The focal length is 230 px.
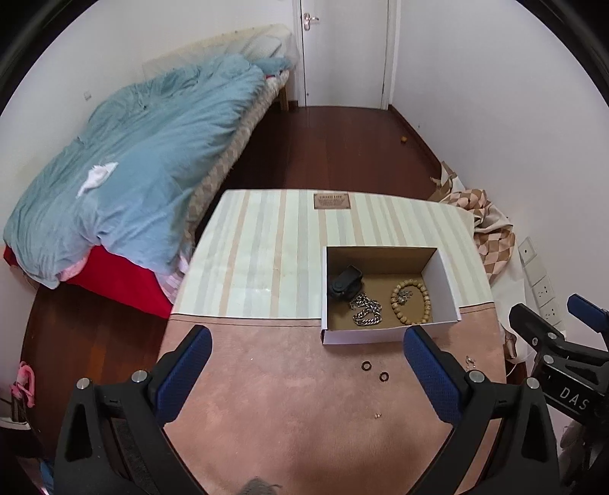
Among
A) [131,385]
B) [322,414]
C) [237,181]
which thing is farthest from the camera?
[237,181]

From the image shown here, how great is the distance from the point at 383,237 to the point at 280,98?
6.960ft

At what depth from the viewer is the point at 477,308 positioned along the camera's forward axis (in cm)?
32.0

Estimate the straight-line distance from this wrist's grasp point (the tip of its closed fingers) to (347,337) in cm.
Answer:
16.6

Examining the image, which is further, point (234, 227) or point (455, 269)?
point (234, 227)

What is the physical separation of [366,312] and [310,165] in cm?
120.9

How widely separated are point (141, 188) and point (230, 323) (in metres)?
0.303

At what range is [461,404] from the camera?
0.177 feet

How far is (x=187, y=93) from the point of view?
1.017 meters

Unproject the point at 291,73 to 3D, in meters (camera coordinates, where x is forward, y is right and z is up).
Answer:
(1.724, -0.141, 1.773)

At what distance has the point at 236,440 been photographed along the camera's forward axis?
0.753 feet

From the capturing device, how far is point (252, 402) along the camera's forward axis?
264 mm

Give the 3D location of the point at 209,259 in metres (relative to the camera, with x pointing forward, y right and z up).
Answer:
(0.402, -0.175, -0.001)

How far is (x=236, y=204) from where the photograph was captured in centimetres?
48.5

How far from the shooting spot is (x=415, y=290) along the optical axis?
13.74 inches

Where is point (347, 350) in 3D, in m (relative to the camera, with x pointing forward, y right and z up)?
(0.304, 0.057, -0.127)

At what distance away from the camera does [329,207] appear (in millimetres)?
467

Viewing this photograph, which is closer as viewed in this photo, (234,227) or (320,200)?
(234,227)

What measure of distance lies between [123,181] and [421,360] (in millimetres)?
520

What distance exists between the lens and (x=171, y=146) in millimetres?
417

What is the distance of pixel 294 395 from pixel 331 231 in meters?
0.288

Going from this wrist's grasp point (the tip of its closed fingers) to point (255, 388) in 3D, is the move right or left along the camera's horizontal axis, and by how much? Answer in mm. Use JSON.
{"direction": "left", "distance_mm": 68}

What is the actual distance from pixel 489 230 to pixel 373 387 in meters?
0.760

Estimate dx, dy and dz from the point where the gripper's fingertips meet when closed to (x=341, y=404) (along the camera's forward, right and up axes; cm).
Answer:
(12.9, 4.7, -15.5)

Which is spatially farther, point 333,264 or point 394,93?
point 394,93

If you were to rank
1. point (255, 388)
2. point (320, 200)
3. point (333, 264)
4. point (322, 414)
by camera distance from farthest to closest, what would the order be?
point (320, 200) → point (333, 264) → point (255, 388) → point (322, 414)

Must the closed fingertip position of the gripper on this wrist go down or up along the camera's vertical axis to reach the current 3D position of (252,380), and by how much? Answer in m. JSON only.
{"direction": "down", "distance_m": 0.131}
